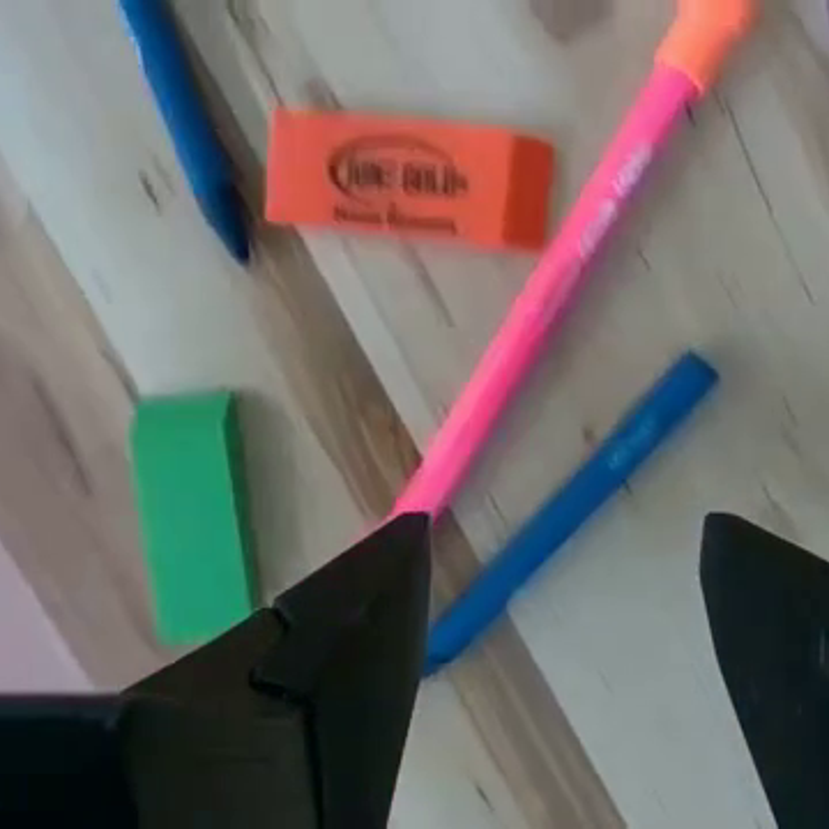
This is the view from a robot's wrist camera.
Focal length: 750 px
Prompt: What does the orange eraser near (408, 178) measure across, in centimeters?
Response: 2.0 centimeters.

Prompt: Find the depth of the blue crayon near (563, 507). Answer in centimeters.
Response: 13.9 centimeters.

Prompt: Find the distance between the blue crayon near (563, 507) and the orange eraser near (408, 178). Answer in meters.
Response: 0.065 meters.

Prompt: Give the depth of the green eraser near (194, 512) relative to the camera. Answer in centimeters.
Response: 14.5 centimeters.

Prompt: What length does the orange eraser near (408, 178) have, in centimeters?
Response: 5.1 centimeters.

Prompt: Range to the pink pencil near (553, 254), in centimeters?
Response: 13.2 centimeters.

